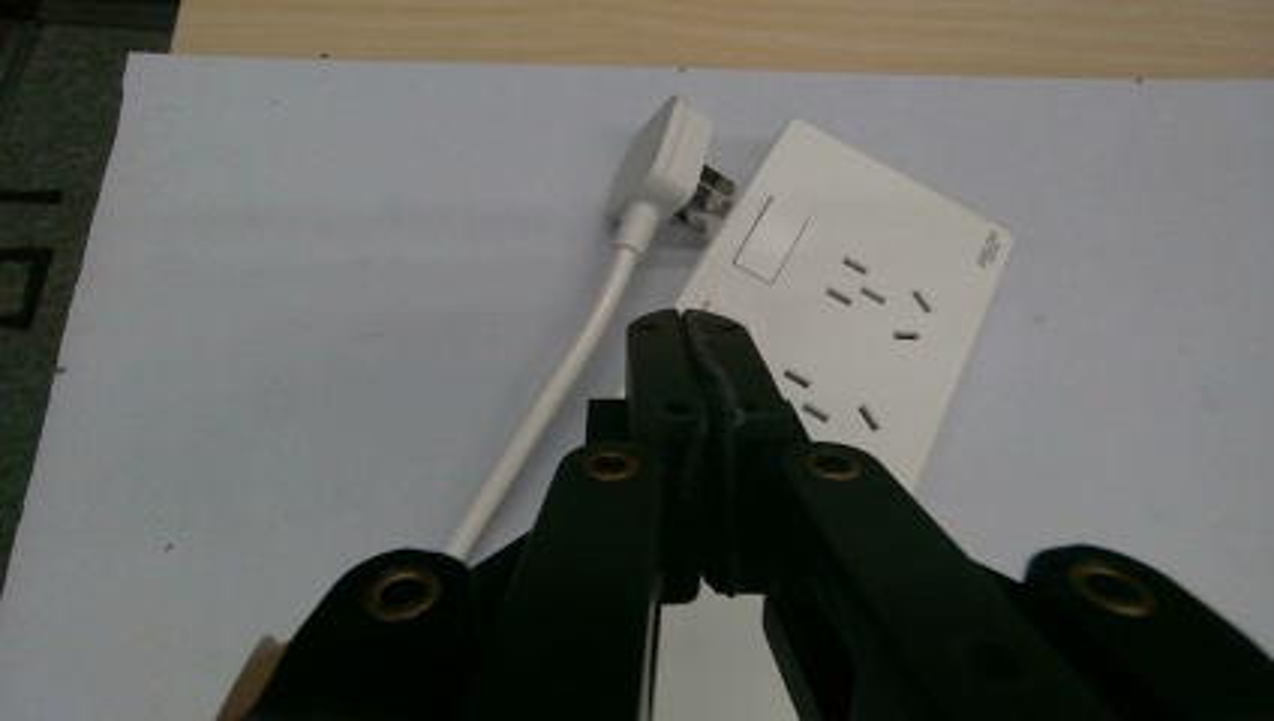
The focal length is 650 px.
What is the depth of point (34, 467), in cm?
18.2
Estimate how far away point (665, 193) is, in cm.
20.0
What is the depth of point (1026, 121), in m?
0.260
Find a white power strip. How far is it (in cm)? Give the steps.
Pixel: (851, 262)
Edge pixels: (719, 232), (963, 362)
Apparent size = sqrt((963 - 719)^2 + (362 - 232)^2) = 276 px
True size ≈ 8.3 cm
Distance from the camera = focal length * true size / apparent size = 650 * 8.3 / 276 = 19.5 cm
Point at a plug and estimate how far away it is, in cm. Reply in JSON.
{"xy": [671, 187], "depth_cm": 19.9}
